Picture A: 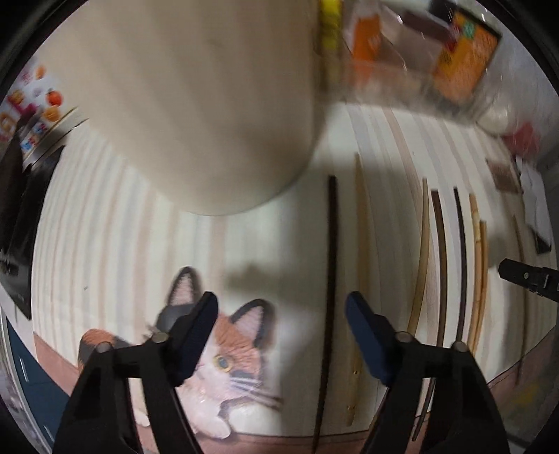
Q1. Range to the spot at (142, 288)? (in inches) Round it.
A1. I'd estimate 7 inches.

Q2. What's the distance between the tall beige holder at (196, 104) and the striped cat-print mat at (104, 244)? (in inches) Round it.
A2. They're about 8 inches apart.

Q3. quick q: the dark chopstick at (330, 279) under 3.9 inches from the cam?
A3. No.

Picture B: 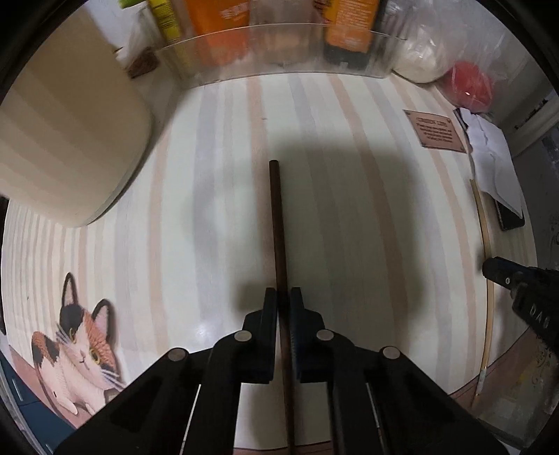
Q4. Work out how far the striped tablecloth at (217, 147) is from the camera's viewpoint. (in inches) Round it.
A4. Depth: 6 inches.

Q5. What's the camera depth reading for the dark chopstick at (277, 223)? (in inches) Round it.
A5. Close to 5 inches.

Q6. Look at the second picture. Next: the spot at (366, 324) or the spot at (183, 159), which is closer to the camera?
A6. The spot at (366, 324).

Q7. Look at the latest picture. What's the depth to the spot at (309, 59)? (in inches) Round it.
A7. I'd say 6 inches.

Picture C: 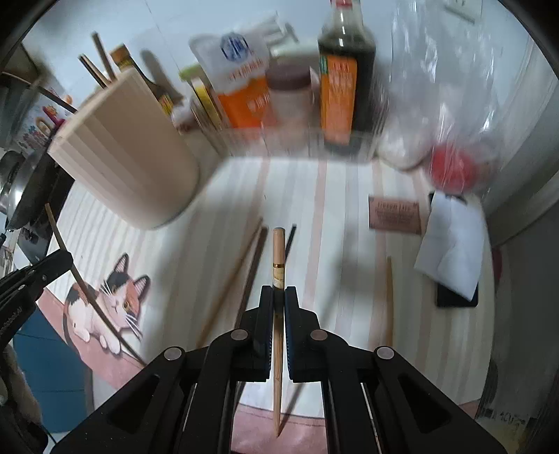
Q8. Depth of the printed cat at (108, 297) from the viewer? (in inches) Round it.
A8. Around 10 inches.

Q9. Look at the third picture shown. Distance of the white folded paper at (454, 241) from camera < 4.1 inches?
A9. No.

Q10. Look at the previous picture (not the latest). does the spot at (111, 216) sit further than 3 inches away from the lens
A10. Yes.

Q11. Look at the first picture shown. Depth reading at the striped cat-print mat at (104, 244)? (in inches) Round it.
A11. Maybe 7 inches.

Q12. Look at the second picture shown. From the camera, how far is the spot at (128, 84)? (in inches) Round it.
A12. Roughly 4 inches from the viewpoint.

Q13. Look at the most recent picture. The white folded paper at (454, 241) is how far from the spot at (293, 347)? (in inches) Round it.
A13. 10 inches or so.

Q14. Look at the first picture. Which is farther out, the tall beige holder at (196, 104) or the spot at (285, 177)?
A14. That would be the spot at (285, 177).

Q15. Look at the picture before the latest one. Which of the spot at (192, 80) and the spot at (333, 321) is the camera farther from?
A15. Farther: the spot at (192, 80)

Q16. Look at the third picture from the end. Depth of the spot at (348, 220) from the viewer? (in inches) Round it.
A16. About 7 inches.

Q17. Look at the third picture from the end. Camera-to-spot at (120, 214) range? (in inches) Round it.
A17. Around 7 inches.

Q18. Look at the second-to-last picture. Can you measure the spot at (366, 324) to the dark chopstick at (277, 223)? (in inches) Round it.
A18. Straight line: 3 inches.

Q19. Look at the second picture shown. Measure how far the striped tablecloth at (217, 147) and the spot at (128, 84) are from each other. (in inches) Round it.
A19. It comes to 4 inches.

